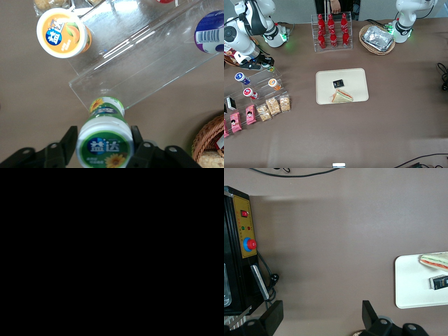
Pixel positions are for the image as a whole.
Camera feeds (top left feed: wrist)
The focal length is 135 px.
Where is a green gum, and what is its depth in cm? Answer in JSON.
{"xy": [105, 140], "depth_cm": 12.0}
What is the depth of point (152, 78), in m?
0.193
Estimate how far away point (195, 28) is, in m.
0.174
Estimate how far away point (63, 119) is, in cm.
37.0
